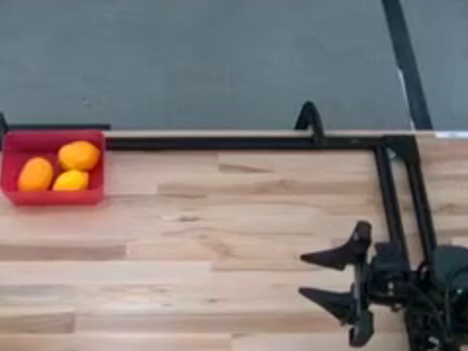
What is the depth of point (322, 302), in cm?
88.1
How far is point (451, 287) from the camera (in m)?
0.79
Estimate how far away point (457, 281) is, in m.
0.78
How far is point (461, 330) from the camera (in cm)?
90.8
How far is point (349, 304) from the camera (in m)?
0.85
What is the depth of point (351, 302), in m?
0.85
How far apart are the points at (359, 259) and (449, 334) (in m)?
0.17
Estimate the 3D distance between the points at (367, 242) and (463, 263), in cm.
14.2
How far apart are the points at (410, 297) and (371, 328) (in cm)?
8.5
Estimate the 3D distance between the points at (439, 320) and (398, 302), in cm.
9.5
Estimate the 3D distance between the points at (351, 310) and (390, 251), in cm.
9.4
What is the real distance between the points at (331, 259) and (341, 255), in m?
0.02
